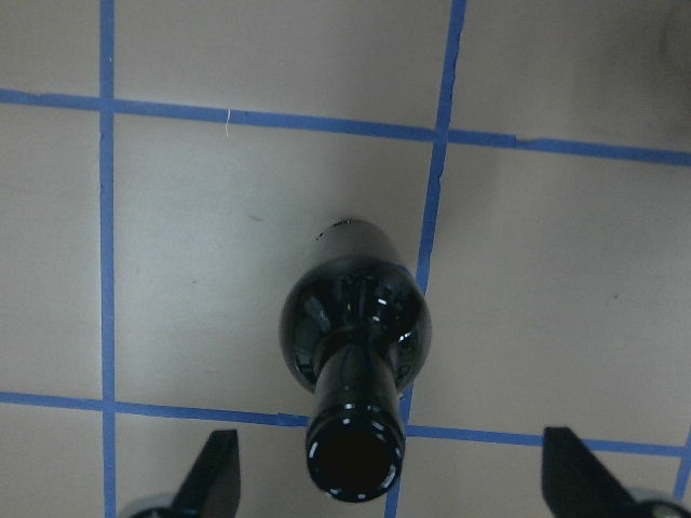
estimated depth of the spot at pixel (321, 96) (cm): 35
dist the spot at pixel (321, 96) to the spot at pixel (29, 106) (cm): 21
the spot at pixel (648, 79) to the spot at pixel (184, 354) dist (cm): 40
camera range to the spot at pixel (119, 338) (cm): 40
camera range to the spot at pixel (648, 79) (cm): 35
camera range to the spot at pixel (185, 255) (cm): 38
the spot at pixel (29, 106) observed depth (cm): 36
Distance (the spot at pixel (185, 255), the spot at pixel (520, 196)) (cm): 26
